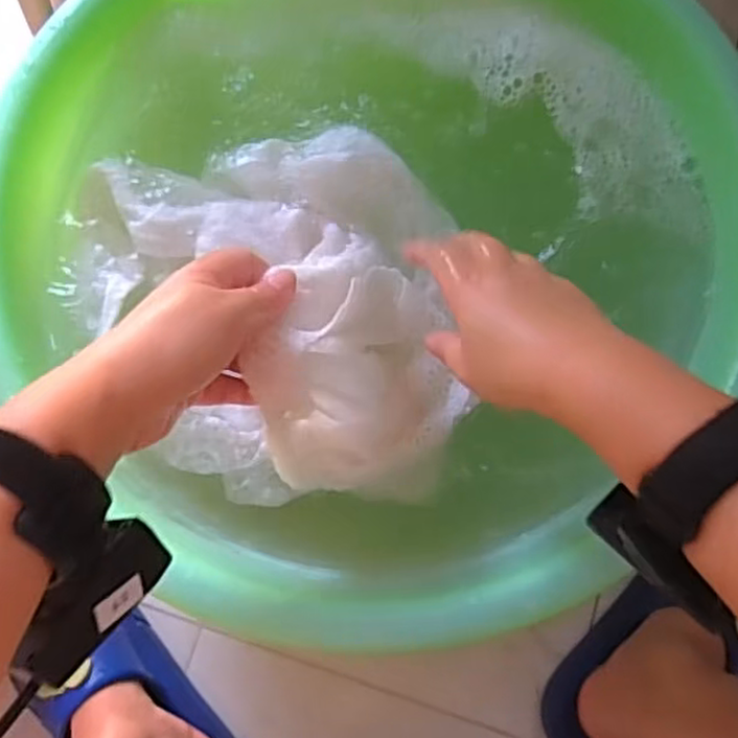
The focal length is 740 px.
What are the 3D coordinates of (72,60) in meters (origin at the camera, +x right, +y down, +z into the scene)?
(-0.190, -0.198, 0.477)

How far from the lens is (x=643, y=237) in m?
0.49

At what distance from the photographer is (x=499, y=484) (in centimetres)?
46.8

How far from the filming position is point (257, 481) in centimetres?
47.1

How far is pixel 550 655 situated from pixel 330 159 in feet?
1.37

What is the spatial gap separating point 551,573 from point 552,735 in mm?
252

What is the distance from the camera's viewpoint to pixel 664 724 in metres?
0.49

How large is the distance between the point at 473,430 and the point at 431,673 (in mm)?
244

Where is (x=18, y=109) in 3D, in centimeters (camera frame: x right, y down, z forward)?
(-21.6, -16.0, 45.9)

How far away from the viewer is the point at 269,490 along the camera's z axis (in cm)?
47.2

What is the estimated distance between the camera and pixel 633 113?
20.20 inches

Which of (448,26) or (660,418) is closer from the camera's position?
(660,418)

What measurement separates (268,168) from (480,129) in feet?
0.49

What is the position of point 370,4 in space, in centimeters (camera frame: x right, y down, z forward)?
(0.1, -26.2, 53.5)

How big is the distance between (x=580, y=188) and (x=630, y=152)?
0.05 metres

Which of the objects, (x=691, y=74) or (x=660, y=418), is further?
(x=691, y=74)

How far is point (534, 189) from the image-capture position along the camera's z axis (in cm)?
50.5

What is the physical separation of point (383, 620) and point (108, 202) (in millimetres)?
322

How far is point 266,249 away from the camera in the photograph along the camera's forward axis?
1.609 ft

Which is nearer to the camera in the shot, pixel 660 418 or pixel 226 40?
pixel 660 418

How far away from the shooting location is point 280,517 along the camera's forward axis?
0.47 m
